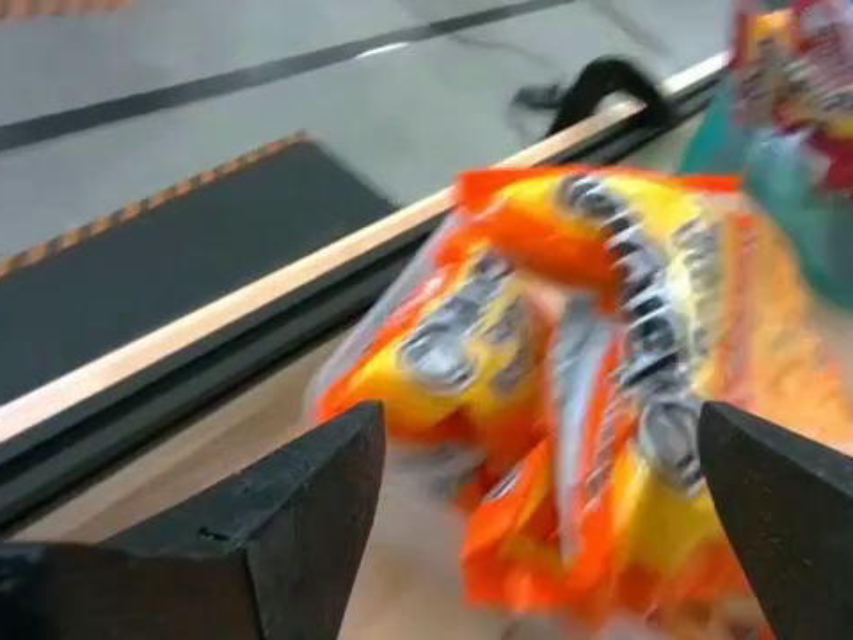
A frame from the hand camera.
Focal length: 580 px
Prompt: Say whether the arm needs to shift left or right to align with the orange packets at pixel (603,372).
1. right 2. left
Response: 1.

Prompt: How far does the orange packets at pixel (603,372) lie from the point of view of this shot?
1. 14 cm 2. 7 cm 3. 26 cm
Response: 1.

